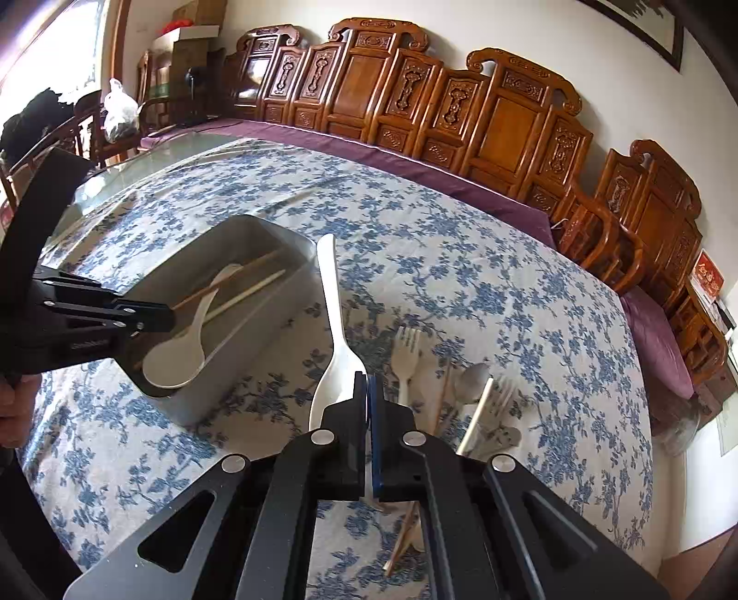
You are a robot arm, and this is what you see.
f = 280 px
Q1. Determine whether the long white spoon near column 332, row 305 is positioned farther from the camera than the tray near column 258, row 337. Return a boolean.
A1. False

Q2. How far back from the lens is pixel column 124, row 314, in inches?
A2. I'd say 5.3 inches.

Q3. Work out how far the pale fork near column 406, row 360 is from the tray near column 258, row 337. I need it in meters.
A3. Roughly 0.136 meters.

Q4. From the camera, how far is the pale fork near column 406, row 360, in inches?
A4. Maybe 10.4 inches.

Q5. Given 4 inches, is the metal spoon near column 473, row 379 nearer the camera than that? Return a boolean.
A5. False

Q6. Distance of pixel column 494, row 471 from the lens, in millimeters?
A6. Somewhere near 62 millimeters.

